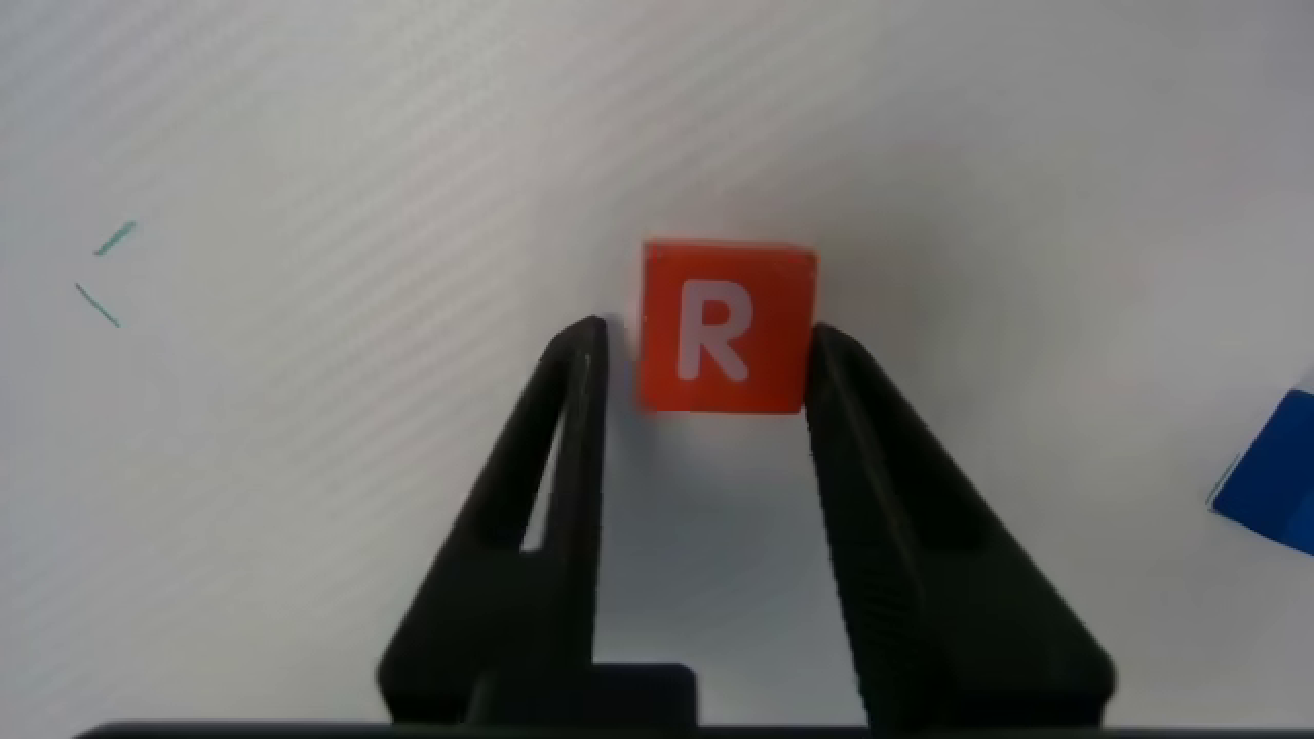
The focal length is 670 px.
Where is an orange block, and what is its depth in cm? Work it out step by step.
Pixel: (727, 288)
Opposite edges: (722, 411), (731, 243)
Size in pixels = sqrt((731 - 722)**2 + (411 - 243)**2) = 168 px
Real size ~ 2.9 cm
Depth = focal length * real size / size in pixels = 670 * 2.9 / 168 = 11.6 cm
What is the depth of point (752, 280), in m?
0.11
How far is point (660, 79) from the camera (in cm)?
11.8
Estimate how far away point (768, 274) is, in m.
0.11
